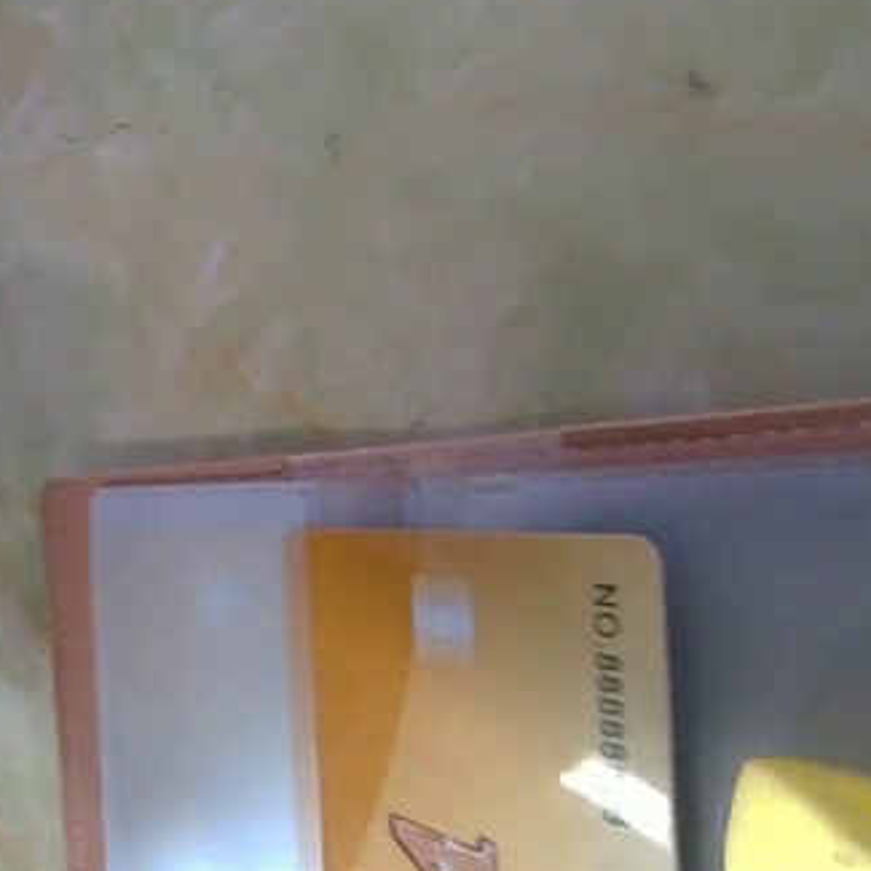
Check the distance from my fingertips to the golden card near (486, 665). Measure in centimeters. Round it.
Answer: The separation between the fingertips and the golden card near (486, 665) measures 4 centimeters.
